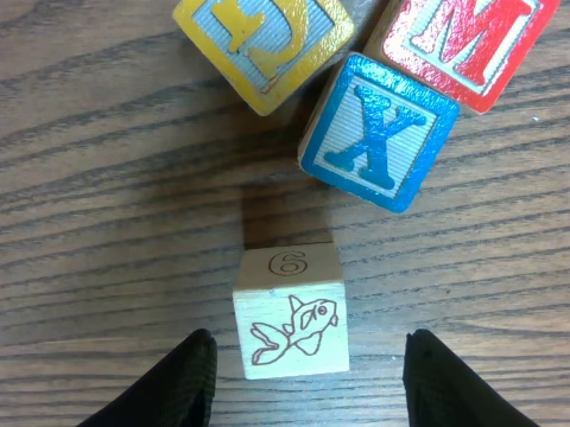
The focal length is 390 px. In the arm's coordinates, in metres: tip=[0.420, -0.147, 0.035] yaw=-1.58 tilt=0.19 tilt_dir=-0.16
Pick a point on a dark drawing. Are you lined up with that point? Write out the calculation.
Dark drawing: pixel (314, 314)
Going straight down, the gripper lands at: (301, 326)
Gap right in the image ≈ 0.003 m
Gap up in the image ≈ 0.004 m
Image right, in the arm's axes = (cos(yaw), sin(yaw)) = (cos(-1.58), sin(-1.58)) = (-0.009, -1.000)
Image up, in the arm's axes = (-sin(yaw), cos(yaw)) = (1.000, -0.009)
Move = gap right × image right + gap up × image up = 0.003 × (-0.009, -1.000) + 0.004 × (1.000, -0.009) = (0.004, -0.003) m
Target = tip + move = (0.420, -0.147) + (0.004, -0.003) = (0.424, -0.150) m
Distance to move = √(0.004² + (-0.003)²) = 0.005 m
Lined up (within 0.02 m)? 0.005 < 0.02, so yes
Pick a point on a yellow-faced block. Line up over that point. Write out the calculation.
Yellow-faced block: pixel (266, 40)
Going straight down, the gripper lands at: (301, 326)
Gap right in the image ≈ -0.009 m
Gap up in the image ≈ 0.073 m
Image right, in the arm's axes = (cos(yaw), sin(yaw)) = (cos(-1.58), sin(-1.58)) = (-0.009, -1.000)
Image up, in the arm's axes = (-sin(yaw), cos(yaw)) = (1.000, -0.009)
Move = gap right × image right + gap up × image up = -0.009 × (-0.009, -1.000) + 0.073 × (1.000, -0.009) = (0.073, 0.008) m
Target = tip + move = (0.420, -0.147) + (0.073, 0.008) = (0.493, -0.139) m
Distance to move = √(0.073² + 0.008²) = 0.073 m
Lined up already (within 0.02 m)? 0.073 ≥ 0.02, so no
